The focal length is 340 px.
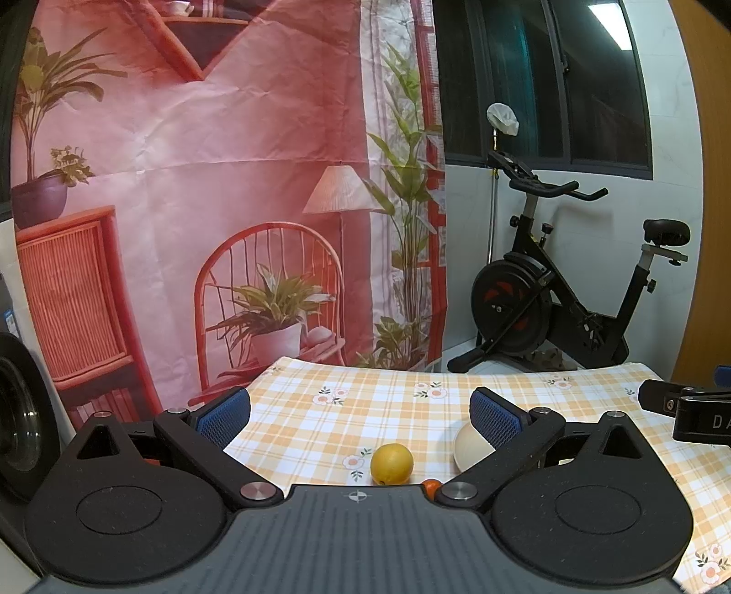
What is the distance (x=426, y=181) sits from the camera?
1072 mm

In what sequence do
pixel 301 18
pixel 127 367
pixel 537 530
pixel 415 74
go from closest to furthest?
pixel 537 530
pixel 127 367
pixel 301 18
pixel 415 74

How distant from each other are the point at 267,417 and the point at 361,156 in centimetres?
69.0

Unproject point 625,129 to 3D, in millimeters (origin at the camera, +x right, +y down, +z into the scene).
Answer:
(1269, -852, 1067)

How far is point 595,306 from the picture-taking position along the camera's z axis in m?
1.353

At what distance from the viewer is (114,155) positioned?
45.6 centimetres

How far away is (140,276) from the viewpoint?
1.800ft

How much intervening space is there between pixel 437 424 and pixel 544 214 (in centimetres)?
145.8

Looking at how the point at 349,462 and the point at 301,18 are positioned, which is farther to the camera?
the point at 301,18

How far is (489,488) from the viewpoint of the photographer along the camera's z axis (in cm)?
6.0

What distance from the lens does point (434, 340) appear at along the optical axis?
50.84 inches

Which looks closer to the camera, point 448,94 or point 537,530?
point 537,530

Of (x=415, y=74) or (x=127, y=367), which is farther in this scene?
(x=415, y=74)

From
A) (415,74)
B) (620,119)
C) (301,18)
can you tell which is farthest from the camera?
(620,119)

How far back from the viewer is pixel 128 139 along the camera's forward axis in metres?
0.466

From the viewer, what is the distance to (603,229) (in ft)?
4.106

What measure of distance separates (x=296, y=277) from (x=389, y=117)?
0.553 m

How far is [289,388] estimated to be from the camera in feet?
2.166

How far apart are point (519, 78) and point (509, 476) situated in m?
2.276

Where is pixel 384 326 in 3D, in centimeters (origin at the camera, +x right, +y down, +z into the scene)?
(8.4, 5.5, 107.7)

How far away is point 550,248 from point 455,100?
3.298 ft

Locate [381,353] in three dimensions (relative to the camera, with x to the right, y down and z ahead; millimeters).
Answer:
(77, 144, 1095)

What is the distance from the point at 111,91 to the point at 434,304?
1166mm
